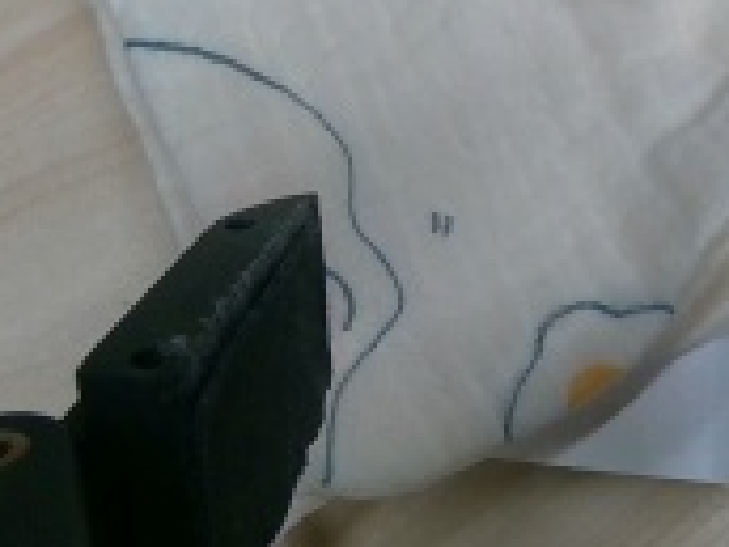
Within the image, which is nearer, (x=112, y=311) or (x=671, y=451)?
(x=671, y=451)

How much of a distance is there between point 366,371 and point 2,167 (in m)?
0.077

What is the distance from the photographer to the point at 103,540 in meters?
0.076

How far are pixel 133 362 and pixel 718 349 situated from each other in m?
0.101

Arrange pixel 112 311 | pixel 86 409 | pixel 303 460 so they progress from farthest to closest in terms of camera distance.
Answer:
pixel 112 311, pixel 303 460, pixel 86 409

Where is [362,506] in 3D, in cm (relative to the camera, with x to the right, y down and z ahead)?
(0.0, 3.6, 15.0)

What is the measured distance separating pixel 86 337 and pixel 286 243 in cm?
8.1

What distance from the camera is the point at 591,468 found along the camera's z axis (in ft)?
0.472

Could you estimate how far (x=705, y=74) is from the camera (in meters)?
0.141

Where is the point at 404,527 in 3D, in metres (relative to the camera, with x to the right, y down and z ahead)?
(0.007, 0.040, 0.149)

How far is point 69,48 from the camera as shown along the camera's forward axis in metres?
0.173

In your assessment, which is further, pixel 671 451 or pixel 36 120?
pixel 36 120

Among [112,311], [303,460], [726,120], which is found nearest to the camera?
[303,460]

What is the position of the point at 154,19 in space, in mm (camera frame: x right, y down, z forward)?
(-33, -41, 154)

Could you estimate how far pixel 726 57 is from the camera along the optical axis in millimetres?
141

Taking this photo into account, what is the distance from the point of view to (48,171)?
169 mm

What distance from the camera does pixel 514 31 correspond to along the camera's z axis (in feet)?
0.487

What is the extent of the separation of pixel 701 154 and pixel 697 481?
52 mm

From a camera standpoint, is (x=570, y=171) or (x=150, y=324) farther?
(x=570, y=171)

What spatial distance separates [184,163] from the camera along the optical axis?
15.2 cm

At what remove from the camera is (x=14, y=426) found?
7.5 cm

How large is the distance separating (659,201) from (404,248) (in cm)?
3.9

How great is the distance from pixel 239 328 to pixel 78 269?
93 mm
